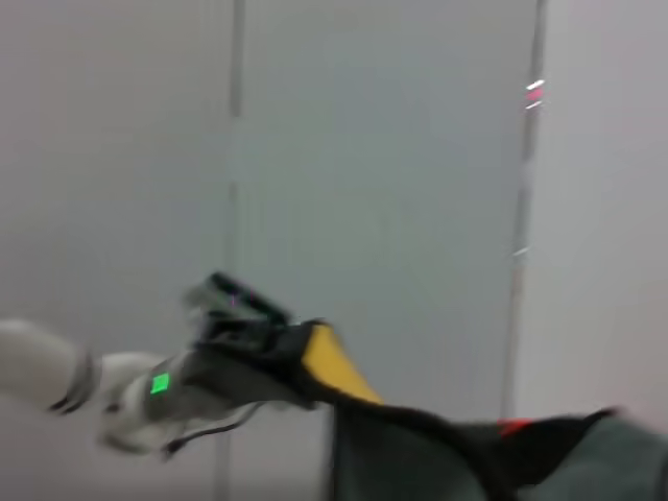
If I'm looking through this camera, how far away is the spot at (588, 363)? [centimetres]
76.3 cm
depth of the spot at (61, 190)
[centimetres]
75.4 cm
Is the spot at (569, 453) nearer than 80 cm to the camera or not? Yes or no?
Yes
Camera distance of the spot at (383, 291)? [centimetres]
84.3 cm
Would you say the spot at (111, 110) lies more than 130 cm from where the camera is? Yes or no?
No
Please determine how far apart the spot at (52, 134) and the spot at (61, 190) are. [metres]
0.066 m
